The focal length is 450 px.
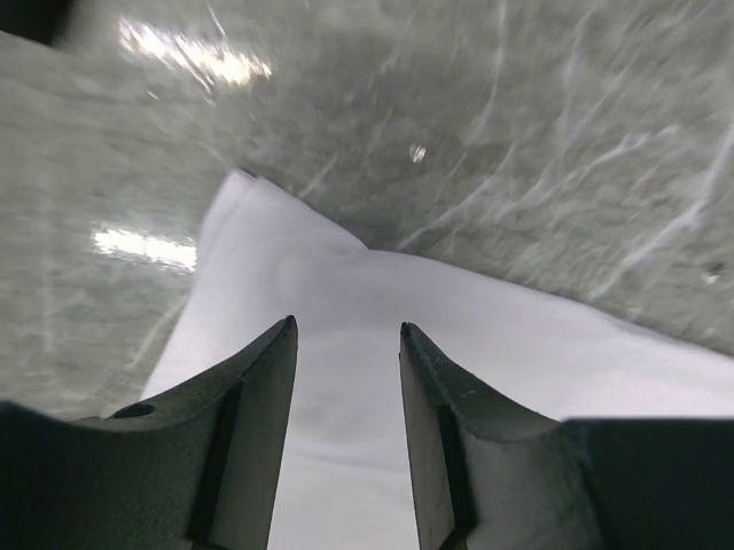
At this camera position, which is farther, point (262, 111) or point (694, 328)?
point (694, 328)

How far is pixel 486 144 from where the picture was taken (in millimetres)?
192

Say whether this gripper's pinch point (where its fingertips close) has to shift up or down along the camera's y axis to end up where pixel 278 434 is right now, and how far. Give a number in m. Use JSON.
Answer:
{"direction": "down", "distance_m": 0.025}

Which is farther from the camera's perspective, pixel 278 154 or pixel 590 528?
pixel 278 154

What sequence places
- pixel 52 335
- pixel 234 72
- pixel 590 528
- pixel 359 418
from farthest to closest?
pixel 359 418
pixel 52 335
pixel 234 72
pixel 590 528

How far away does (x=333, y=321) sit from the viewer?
0.210 m

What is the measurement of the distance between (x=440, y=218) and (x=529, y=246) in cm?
4.7

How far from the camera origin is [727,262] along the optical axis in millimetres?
235

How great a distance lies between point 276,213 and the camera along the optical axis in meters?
0.188

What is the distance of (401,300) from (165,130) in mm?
123

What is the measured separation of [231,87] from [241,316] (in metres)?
0.096

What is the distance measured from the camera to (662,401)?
0.263m

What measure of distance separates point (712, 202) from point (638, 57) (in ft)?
0.281

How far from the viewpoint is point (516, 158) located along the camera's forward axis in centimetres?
19.6

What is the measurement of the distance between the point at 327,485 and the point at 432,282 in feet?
0.421

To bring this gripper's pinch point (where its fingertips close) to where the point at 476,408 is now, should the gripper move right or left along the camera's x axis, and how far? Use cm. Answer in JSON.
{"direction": "right", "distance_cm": 2.6}

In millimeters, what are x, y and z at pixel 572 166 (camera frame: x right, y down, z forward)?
(94, -50, 202)

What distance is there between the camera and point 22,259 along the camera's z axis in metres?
0.179

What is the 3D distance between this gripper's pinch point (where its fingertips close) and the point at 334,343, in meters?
0.067

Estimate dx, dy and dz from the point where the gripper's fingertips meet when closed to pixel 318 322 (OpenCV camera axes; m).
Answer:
(-0.016, 0.003, 0.060)

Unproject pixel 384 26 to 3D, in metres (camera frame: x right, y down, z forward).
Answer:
(0.007, -0.096, 0.169)

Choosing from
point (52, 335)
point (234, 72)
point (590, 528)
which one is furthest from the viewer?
point (52, 335)

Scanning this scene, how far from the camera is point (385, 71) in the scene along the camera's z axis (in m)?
0.175

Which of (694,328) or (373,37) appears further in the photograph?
(694,328)

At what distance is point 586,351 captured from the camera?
9.46 inches

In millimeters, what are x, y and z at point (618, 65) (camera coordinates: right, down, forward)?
(108, -90, 189)

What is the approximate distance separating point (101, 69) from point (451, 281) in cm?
16.4
